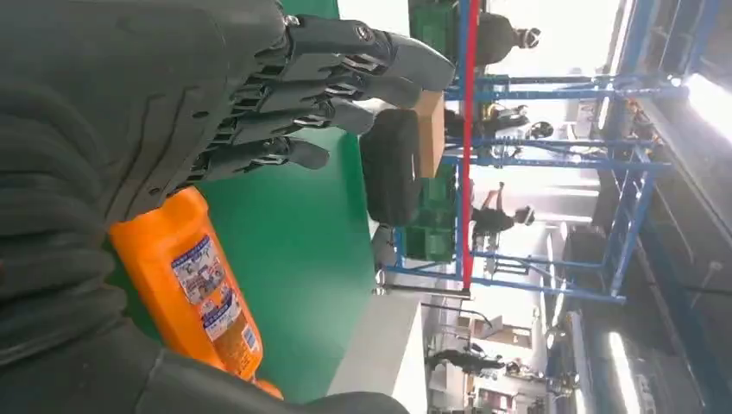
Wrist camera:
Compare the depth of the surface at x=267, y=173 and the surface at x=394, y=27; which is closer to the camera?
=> surface at x=267, y=173
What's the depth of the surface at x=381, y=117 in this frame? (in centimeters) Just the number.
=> 90.2
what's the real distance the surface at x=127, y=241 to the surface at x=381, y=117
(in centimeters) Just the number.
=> 70.2
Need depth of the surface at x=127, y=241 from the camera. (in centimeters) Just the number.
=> 28.2
